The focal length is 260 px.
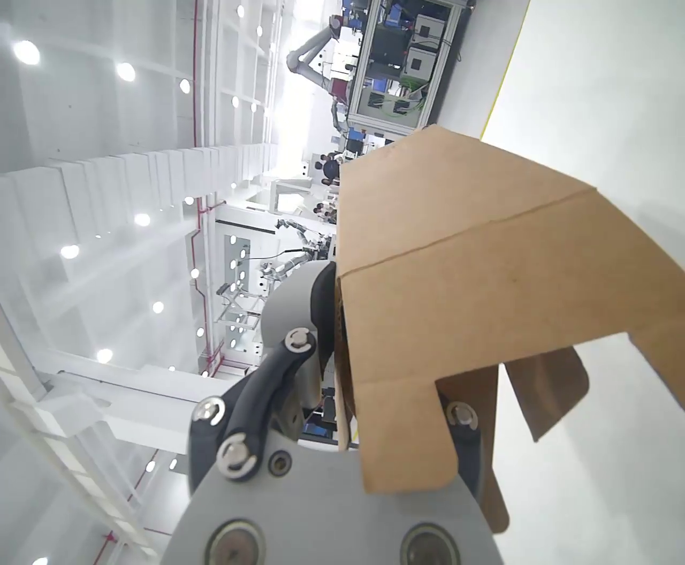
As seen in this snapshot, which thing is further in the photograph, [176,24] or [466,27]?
[176,24]

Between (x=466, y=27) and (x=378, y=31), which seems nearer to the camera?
(x=466, y=27)

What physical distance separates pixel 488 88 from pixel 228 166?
542.0cm

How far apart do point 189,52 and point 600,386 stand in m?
6.794

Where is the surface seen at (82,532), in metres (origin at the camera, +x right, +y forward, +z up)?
(-4.629, 3.987, -4.541)

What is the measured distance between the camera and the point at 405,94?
2.488 meters

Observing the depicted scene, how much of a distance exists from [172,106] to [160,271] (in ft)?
10.394

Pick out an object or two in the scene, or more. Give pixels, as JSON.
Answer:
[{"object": "scored creases", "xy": [468, 230]}]

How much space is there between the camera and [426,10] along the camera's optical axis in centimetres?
214.8

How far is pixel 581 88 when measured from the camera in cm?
19.6

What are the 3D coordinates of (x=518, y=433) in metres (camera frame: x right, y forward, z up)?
(0.155, 0.204, -0.124)

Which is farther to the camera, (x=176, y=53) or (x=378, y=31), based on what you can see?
(x=176, y=53)

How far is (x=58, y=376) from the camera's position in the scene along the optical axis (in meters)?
3.515

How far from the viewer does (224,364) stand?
24.377ft

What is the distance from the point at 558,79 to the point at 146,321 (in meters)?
6.415

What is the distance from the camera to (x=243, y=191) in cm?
718.2

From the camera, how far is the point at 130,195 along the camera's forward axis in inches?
148.84

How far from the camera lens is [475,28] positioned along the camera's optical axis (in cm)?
191.6
